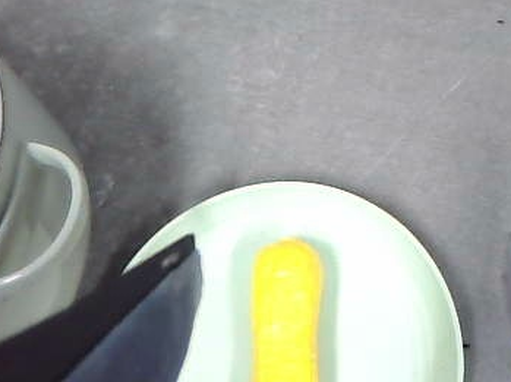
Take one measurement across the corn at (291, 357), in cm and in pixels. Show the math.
Real size: about 3.4 cm
Edge pixels: (252, 357), (318, 358)
Apparent size = sqrt((318 - 252)^2 + (358 - 357)^2) = 66 px
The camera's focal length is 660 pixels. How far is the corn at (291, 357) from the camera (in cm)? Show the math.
Depth = focal length * real size / apparent size = 660 * 3.4 / 66 = 34.0 cm
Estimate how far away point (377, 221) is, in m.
0.394
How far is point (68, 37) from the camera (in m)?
0.492
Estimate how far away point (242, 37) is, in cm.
49.4
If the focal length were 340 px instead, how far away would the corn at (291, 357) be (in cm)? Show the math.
Depth = focal length * real size / apparent size = 340 * 3.4 / 66 = 17.5 cm
